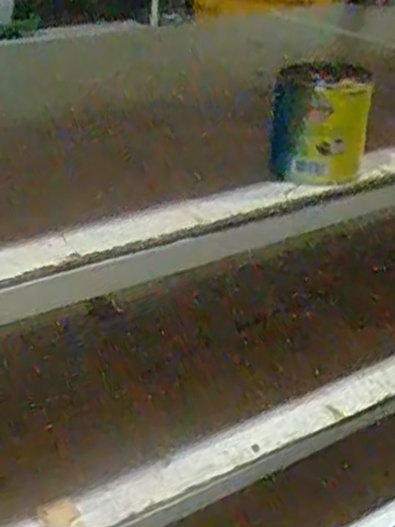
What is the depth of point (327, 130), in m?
0.54
